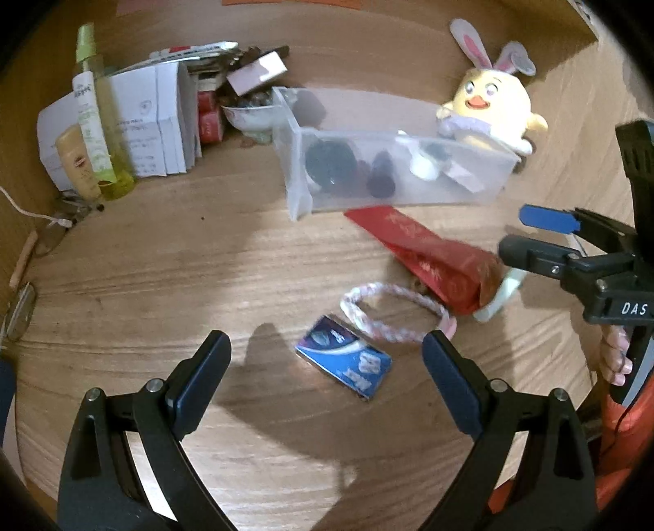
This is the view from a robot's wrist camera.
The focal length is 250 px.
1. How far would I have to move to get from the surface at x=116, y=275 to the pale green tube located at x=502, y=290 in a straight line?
Around 299 millimeters.
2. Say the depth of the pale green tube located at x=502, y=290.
Around 154 millimeters.
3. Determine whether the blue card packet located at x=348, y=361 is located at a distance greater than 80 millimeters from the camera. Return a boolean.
True
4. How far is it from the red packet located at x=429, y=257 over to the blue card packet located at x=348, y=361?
Around 81 millimeters.
